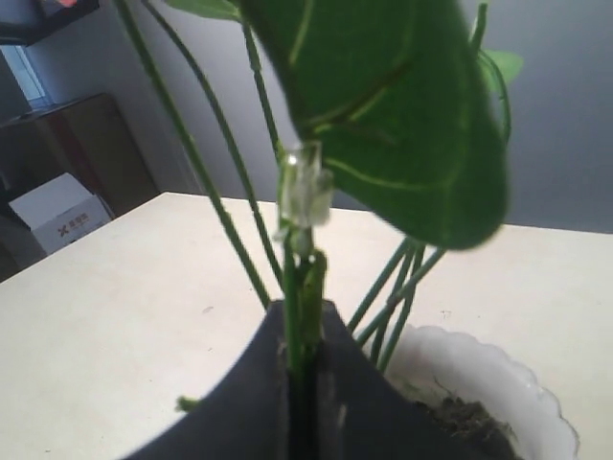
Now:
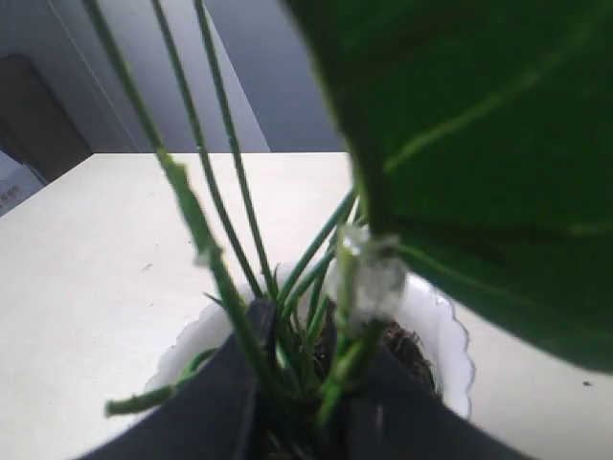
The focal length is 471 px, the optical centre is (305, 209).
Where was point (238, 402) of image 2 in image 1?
on the gripper
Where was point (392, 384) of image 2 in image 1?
on the gripper
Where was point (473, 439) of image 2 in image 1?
on the gripper
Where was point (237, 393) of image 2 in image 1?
on the gripper
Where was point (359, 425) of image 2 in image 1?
on the gripper
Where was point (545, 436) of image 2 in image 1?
out of view
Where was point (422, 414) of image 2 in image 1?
on the gripper
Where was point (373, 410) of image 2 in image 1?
on the gripper
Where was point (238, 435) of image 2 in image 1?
on the gripper
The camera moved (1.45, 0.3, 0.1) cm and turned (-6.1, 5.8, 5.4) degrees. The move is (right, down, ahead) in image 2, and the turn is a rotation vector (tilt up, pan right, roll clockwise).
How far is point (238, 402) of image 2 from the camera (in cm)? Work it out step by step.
In image 1: it moves with the camera, so can't triangulate
Estimated depth ≈ 7.3 cm
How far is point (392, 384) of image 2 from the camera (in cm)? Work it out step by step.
In image 1: it moves with the camera, so can't triangulate
Estimated depth ≈ 7.9 cm
